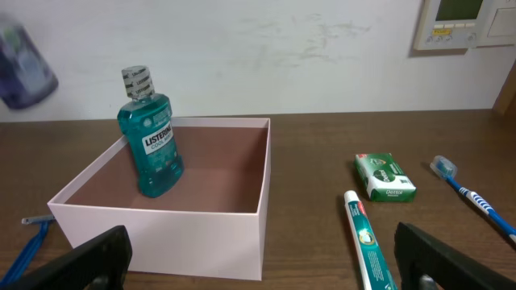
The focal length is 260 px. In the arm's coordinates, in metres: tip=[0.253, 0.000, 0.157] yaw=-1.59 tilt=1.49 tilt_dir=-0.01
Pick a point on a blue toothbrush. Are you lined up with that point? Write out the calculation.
Blue toothbrush: pixel (443, 167)
Where the gripper would land if lowered vertically: below the picture
Gap right in the picture ≈ 0.277 m
Gap up in the picture ≈ 0.259 m
Picture right, in the arm's axes = (cos(yaw), sin(yaw)) = (cos(-1.59), sin(-1.59)) = (-0.019, -1.000)
Picture up, in the arm's axes = (-sin(yaw), cos(yaw)) = (1.000, -0.019)
Move = gap right × picture right + gap up × picture up = 0.277 × (-0.019, -1.000) + 0.259 × (1.000, -0.019) = (0.254, -0.282) m
New position = tip + move = (0.253, 0.000) + (0.254, -0.282) = (0.507, -0.282) m
Distance to move = √(0.254² + (-0.282)²) = 0.380 m
Lined up (within 0.02 m)? 0.380 ≥ 0.02, so no
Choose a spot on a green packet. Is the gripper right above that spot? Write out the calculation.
Green packet: pixel (389, 186)
Where the gripper would land if lowered vertically: below the picture
Gap right in the picture ≈ 0.170 m
Gap up in the picture ≈ 0.205 m
Picture right, in the arm's axes = (cos(yaw), sin(yaw)) = (cos(-1.59), sin(-1.59)) = (-0.019, -1.000)
Picture up, in the arm's axes = (-sin(yaw), cos(yaw)) = (1.000, -0.019)
Move = gap right × picture right + gap up × picture up = 0.170 × (-0.019, -1.000) + 0.205 × (1.000, -0.019) = (0.202, -0.174) m
New position = tip + move = (0.253, 0.000) + (0.202, -0.174) = (0.455, -0.174) m
Distance to move = √(0.202² + (-0.174)²) = 0.267 m
Lined up (within 0.02 m)? 0.267 ≥ 0.02, so no
